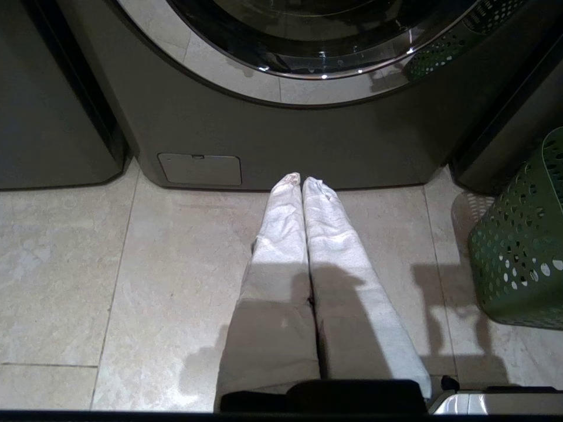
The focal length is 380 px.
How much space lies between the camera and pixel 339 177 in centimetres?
84.5

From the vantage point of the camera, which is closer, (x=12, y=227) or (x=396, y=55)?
(x=396, y=55)

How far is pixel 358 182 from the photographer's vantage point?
872 mm

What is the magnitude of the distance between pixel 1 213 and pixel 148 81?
547 millimetres

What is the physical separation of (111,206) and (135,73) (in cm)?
39.6

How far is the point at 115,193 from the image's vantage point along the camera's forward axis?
0.887 metres

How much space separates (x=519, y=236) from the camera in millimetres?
644

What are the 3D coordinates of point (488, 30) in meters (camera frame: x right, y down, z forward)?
(0.276, -0.242, 0.528)

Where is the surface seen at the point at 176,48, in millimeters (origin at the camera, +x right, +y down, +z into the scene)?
(-142, -220, 517)

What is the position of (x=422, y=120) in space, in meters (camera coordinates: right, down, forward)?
(0.247, -0.160, 0.692)

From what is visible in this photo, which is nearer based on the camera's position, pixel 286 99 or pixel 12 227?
pixel 286 99

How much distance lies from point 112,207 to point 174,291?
0.252 m

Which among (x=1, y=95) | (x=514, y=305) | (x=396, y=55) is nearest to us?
(x=396, y=55)

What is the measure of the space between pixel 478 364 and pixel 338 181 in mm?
455

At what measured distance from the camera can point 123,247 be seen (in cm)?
82.9

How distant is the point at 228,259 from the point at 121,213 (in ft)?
0.891

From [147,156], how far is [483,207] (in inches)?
29.86

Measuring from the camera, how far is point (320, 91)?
0.591 metres

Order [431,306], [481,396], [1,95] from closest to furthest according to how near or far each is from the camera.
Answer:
[481,396] < [1,95] < [431,306]

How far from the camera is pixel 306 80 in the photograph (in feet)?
1.869

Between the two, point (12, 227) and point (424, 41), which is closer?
point (424, 41)

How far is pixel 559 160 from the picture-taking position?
0.681 metres

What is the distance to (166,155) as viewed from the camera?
2.509 feet
